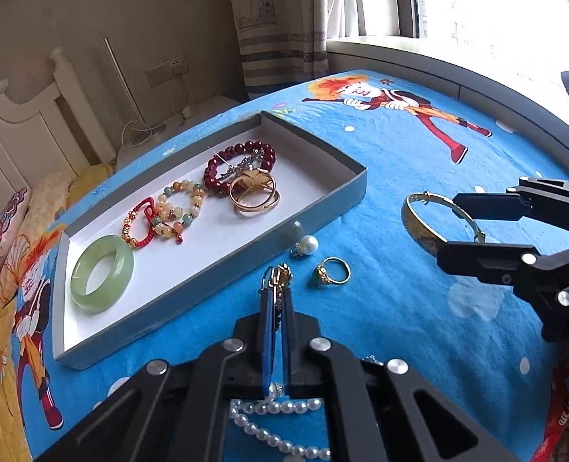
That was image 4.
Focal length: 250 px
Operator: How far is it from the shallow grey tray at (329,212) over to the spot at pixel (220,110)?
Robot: 31.5 inches
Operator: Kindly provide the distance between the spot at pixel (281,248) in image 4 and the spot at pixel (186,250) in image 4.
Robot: 3.2 inches
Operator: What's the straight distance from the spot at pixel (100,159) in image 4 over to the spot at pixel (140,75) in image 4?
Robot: 15.4 inches
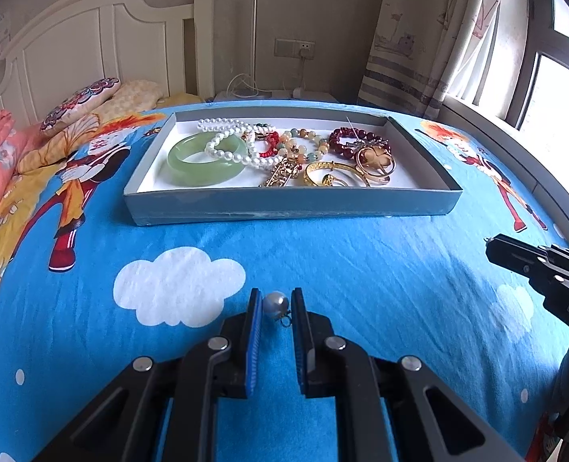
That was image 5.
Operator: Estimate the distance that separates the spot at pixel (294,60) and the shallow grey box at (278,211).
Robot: 40.8 inches
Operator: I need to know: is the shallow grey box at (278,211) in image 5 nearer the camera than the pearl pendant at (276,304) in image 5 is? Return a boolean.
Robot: False
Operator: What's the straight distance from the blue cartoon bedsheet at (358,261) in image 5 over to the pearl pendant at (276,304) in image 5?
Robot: 2.9 inches
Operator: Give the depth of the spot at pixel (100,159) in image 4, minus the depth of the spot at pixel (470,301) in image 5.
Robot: 25.6 inches
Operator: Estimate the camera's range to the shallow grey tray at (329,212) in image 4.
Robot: 7.1 inches
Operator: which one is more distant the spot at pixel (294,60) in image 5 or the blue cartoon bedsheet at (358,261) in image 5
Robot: The spot at pixel (294,60) in image 5
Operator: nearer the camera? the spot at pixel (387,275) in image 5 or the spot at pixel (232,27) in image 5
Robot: The spot at pixel (387,275) in image 5
